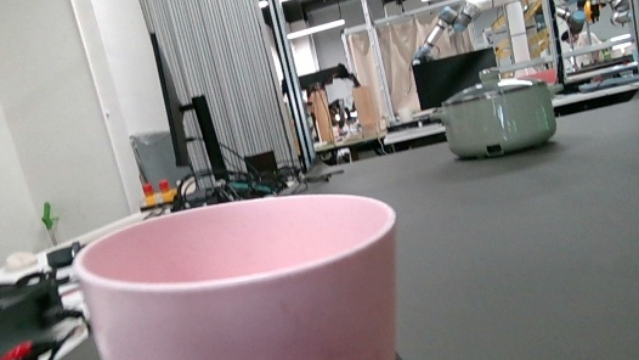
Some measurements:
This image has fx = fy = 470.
Q1. Moving sideways, through which edge could the pot at (496,117) leave the frame after the shorter trip: right or left? Answer in JSON.
A1. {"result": "right"}

Q2. Is it true that the pot at (496,117) is anywhere but the left half of the image? Answer in JSON.
A2. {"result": "yes"}

